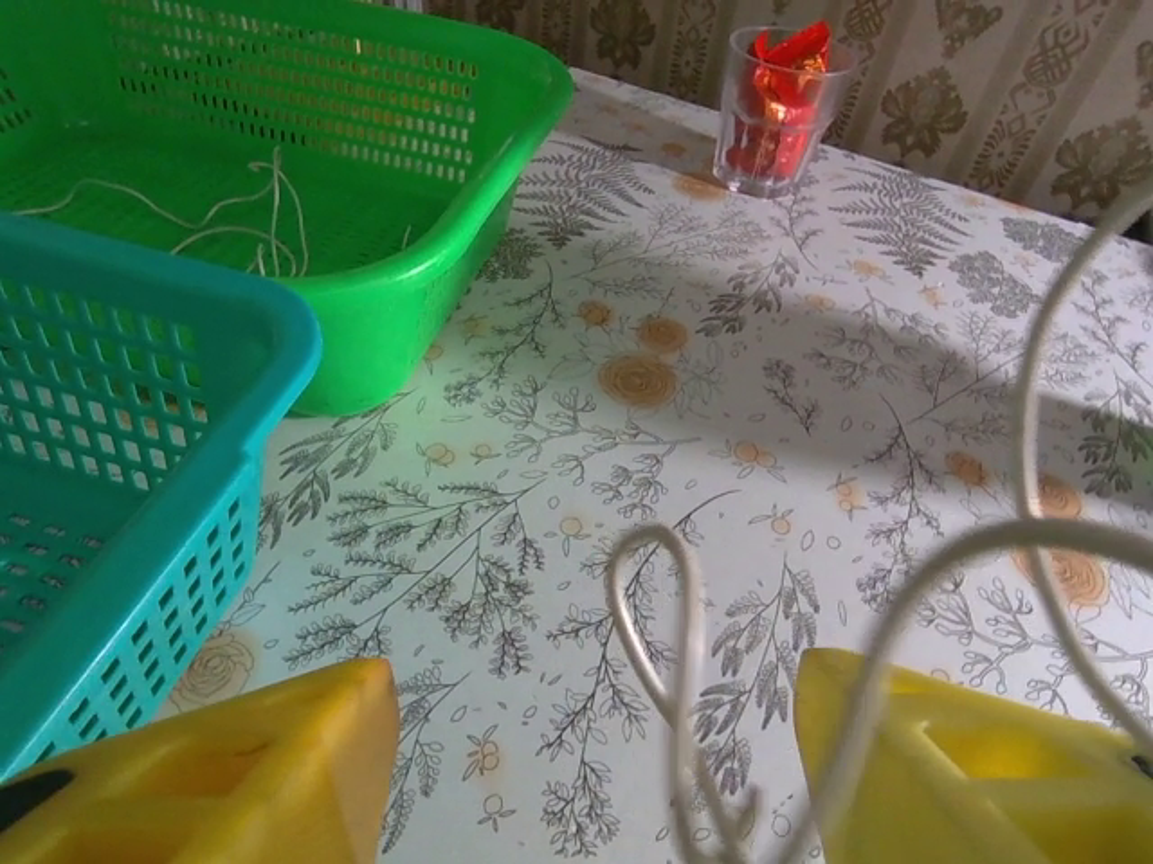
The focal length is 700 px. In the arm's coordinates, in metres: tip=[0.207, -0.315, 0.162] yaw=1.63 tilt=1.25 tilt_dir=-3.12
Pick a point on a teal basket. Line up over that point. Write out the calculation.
Teal basket: pixel (154, 368)
Where the gripper would land: below the picture
Error right in the picture ~ -0.135 m
Error up in the picture ~ 0.134 m
Picture right, in the arm's axes = (cos(yaw), sin(yaw)) = (cos(1.63), sin(1.63)) = (-0.059, 0.998)
Picture up, in the arm's axes = (-sin(yaw), cos(yaw)) = (-0.998, -0.059)
Move = error right * picture right + error up * picture up = -0.135 * (-0.059, 0.998) + 0.134 * (-0.998, -0.059) = (-0.126, -0.143) m
New position = tip + move = (0.207, -0.315) + (-0.126, -0.143) = (0.081, -0.458) m
Length of the move = sqrt((-0.126)**2 + (-0.143)**2) = 0.191 m
Lined up before the move (within 0.02 m)? 0.191 >= 0.02, so no
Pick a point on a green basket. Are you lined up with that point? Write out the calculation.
Green basket: pixel (406, 121)
Where the gripper would land: below the picture
Error right in the picture ~ -0.101 m
Error up in the picture ~ 0.396 m
Picture right, in the arm's axes = (cos(yaw), sin(yaw)) = (cos(1.63), sin(1.63)) = (-0.059, 0.998)
Picture up, in the arm's axes = (-sin(yaw), cos(yaw)) = (-0.998, -0.059)
Move = error right * picture right + error up * picture up = -0.101 * (-0.059, 0.998) + 0.396 * (-0.998, -0.059) = (-0.389, -0.124) m
New position = tip + move = (0.207, -0.315) + (-0.389, -0.124) = (-0.182, -0.439) m
Length of the move = sqrt((-0.389)**2 + (-0.124)**2) = 0.408 m
Lined up (within 0.02 m)? 0.408 >= 0.02, so no
